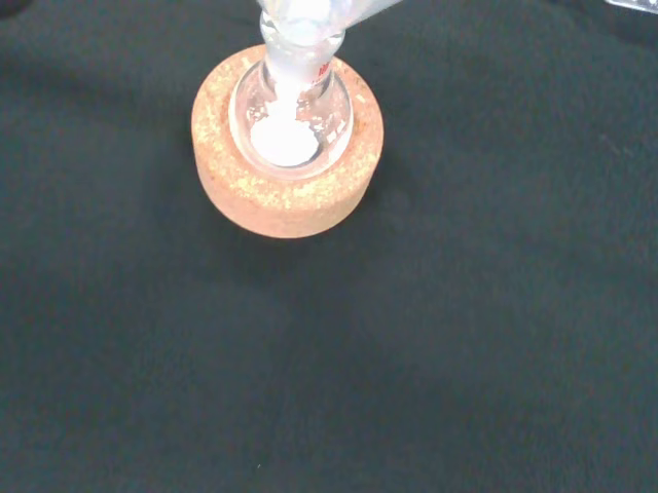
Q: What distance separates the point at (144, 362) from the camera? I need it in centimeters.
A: 24.5
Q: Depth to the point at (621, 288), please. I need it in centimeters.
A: 28.7
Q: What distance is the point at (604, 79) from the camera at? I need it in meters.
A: 0.327
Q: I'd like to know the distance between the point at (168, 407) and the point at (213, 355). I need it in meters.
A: 0.025
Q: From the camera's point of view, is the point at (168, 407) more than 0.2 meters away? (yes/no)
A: Yes
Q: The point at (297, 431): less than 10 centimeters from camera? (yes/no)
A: No
